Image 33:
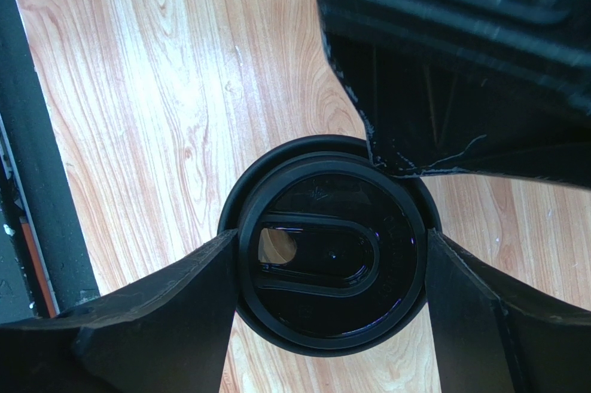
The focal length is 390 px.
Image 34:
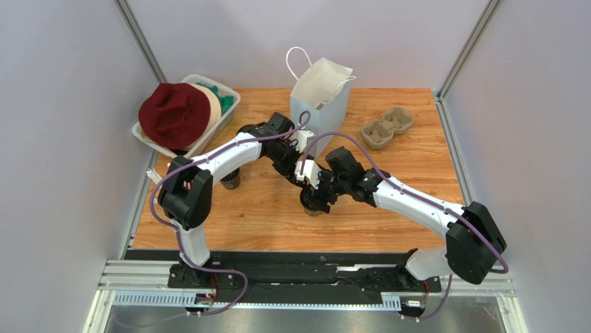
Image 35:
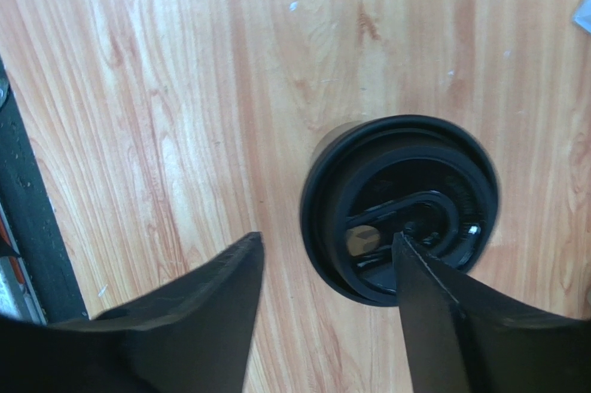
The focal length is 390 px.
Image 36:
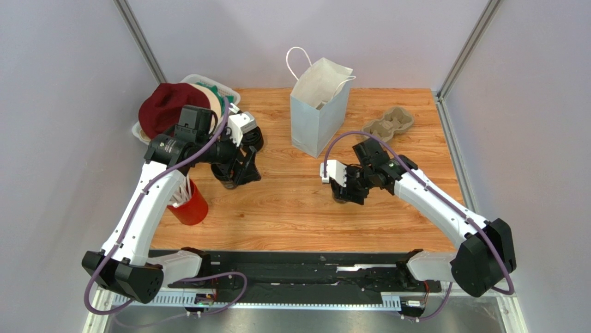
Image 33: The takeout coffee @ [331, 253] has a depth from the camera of 14.4 cm.
